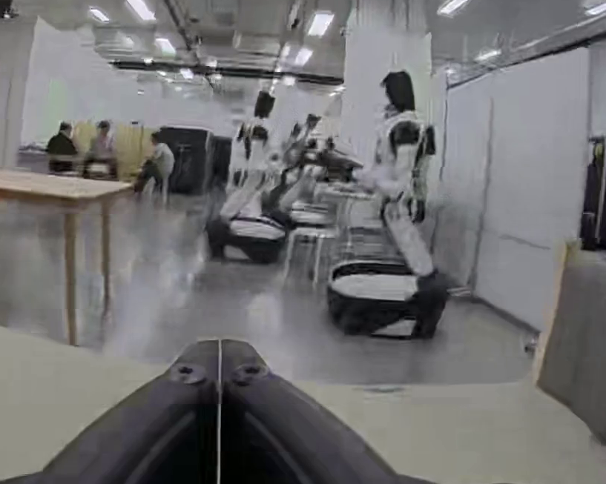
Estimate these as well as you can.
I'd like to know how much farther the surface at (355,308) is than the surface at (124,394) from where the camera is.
1.60 m.
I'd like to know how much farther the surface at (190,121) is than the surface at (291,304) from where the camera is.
5.14 m.
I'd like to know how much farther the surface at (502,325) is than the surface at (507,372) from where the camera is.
0.68 m.
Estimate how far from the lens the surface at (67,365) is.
0.84 m.
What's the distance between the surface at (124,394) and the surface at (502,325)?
2.65 m.
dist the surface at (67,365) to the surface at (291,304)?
2.12 m.
